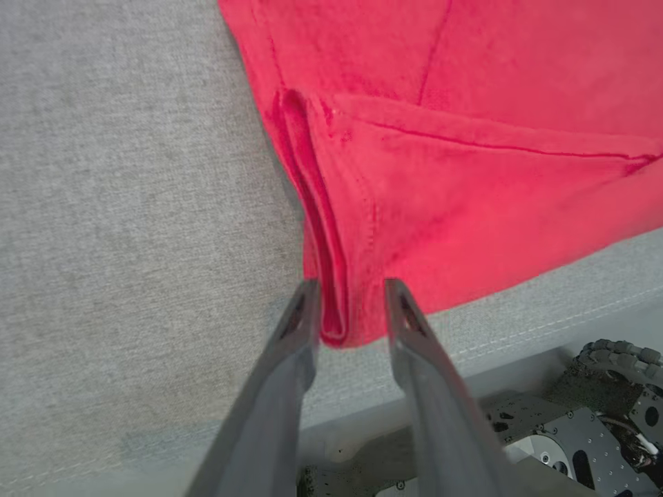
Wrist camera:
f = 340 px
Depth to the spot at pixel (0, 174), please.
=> 12.4 cm
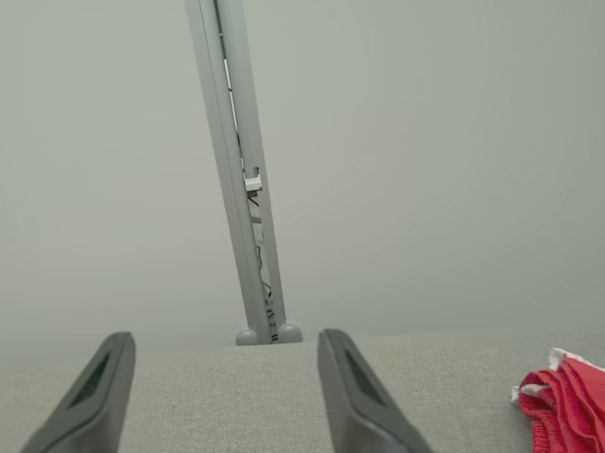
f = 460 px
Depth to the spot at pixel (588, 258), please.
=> 67.3 cm
